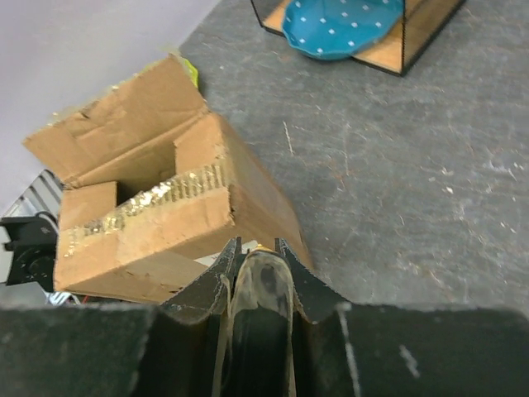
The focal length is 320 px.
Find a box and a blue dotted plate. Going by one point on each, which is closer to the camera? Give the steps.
Box: at (150, 142), depth ~ 27.9 cm
Blue dotted plate: at (327, 29), depth ~ 52.3 cm
Depths: 27.9 < 52.3
Closer: box
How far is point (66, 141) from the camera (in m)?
0.274
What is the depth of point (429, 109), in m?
0.432
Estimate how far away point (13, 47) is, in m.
0.561
